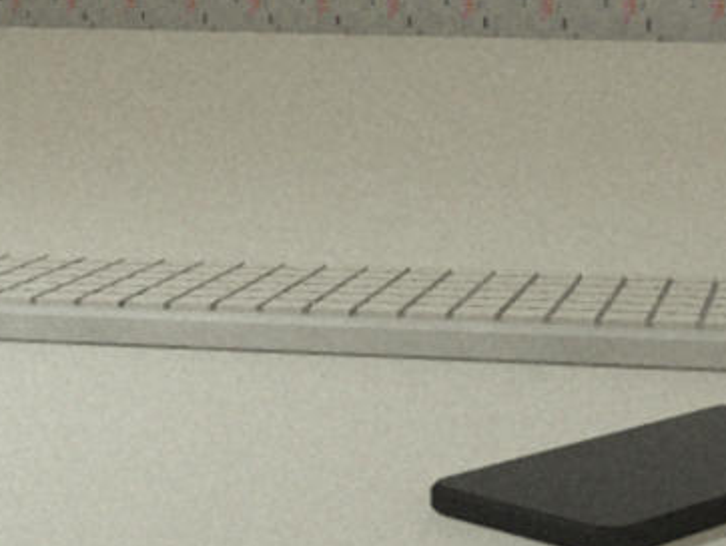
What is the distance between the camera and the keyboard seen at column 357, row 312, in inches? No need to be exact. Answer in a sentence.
That's 30 in.
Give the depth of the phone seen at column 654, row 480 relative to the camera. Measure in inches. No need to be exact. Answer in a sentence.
That's 22 in.
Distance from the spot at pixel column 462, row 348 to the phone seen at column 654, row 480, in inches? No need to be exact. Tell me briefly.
Best guess: 8 in.
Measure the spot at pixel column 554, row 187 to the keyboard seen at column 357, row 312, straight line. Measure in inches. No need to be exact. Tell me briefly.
Roughly 22 in.
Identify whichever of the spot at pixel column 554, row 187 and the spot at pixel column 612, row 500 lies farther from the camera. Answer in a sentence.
It would be the spot at pixel column 554, row 187.
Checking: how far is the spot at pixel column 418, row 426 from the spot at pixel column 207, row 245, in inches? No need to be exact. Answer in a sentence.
That's roughly 17 in.
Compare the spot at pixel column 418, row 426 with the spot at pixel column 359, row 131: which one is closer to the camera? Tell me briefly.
Looks like the spot at pixel column 418, row 426.
